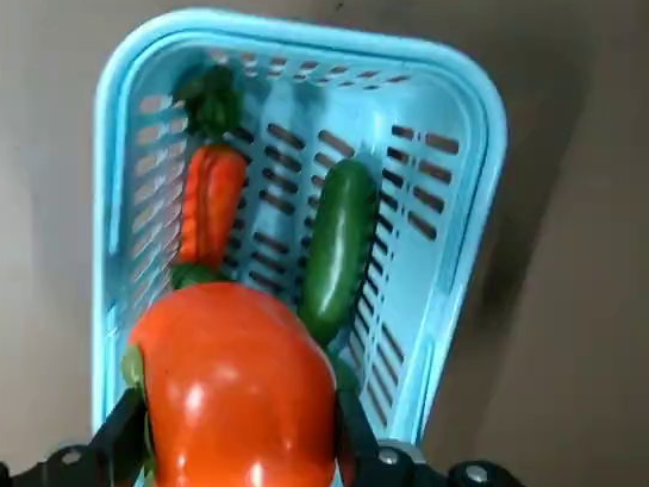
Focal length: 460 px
If this photo is mirrored horizontally, which side of the green vegetable at pixel <345, 218> will the red pepper at pixel <218, 167> be on, right or left?
right
In the camera view, does sliding the green vegetable at pixel <345, 218> toward the tomato at pixel <239, 381> mean moving it left or right?
left
The red pepper at pixel <218, 167> should sit in the middle of the final image. Adding canvas is not allowed, only trimming: which side, left or right?
right
